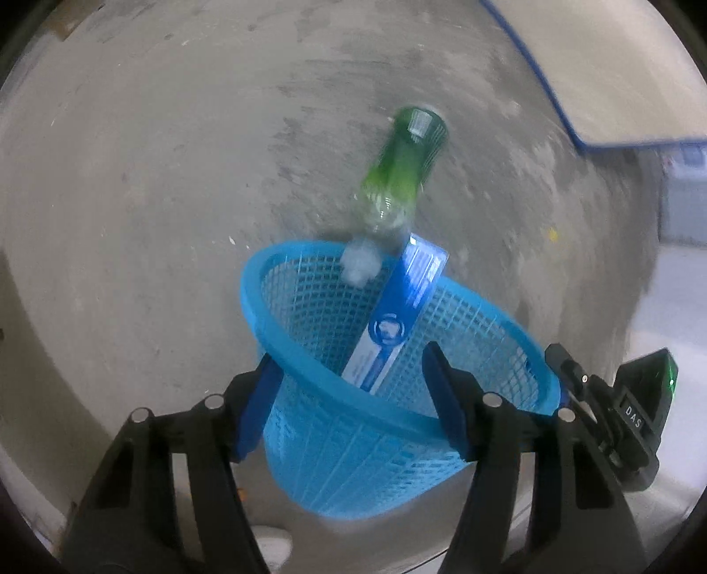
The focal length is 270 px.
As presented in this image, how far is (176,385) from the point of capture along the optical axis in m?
0.255

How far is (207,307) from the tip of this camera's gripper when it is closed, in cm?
20.2

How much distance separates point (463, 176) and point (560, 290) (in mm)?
320

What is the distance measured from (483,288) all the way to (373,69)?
0.332 metres

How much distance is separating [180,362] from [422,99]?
44.2 cm

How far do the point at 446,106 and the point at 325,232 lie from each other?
0.813 ft

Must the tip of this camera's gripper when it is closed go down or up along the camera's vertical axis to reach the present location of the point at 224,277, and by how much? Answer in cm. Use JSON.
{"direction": "up", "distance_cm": 3.9}

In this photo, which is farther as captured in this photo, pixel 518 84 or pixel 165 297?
pixel 518 84

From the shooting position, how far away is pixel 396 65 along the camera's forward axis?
274 mm

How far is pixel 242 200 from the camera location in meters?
0.254

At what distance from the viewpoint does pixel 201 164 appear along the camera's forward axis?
0.770 feet

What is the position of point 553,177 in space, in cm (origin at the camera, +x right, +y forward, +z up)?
(37.4, 38.2, 19.7)

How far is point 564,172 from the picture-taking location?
1.291ft

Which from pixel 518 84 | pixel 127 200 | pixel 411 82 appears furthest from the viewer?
pixel 518 84

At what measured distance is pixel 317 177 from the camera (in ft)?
0.894

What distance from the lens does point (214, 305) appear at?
0.260 meters

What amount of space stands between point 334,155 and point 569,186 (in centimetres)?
48.7

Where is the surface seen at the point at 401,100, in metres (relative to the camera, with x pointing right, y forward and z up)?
(0.059, 0.283, 0.229)

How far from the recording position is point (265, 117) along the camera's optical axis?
245 mm

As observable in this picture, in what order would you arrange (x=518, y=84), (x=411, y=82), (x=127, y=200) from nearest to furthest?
1. (x=127, y=200)
2. (x=411, y=82)
3. (x=518, y=84)

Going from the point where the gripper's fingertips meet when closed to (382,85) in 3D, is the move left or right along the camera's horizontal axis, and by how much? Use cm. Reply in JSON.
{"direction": "right", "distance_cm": 3.6}

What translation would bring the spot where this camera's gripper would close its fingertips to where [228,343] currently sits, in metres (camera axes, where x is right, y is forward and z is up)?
(-0.138, 0.139, -0.033)

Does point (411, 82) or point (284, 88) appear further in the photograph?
point (411, 82)

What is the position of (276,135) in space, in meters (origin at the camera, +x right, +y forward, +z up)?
(-0.083, 0.253, 0.158)

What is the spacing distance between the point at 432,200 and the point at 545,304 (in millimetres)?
307

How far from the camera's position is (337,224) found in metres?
0.286
